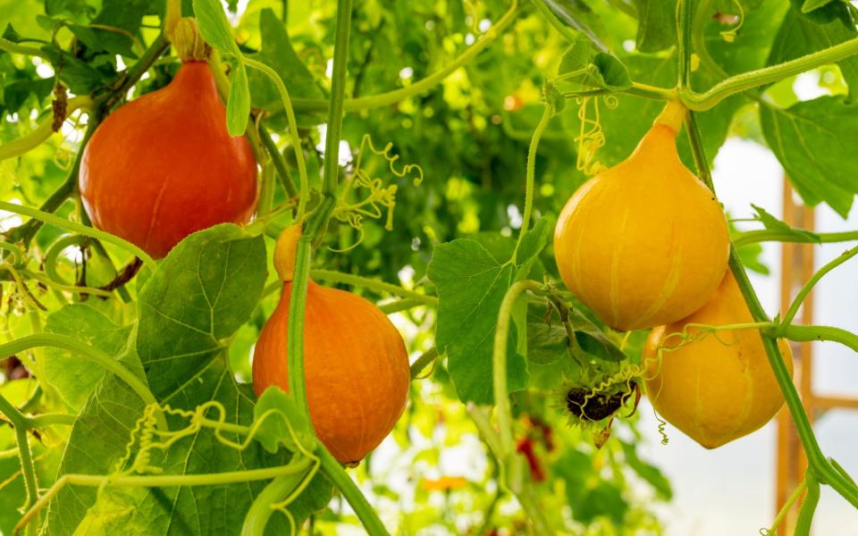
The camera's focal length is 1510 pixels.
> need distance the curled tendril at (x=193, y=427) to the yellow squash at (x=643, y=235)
0.42 m.
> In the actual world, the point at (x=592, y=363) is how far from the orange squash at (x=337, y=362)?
0.27 m.
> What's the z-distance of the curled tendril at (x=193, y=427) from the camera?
1.20 m.
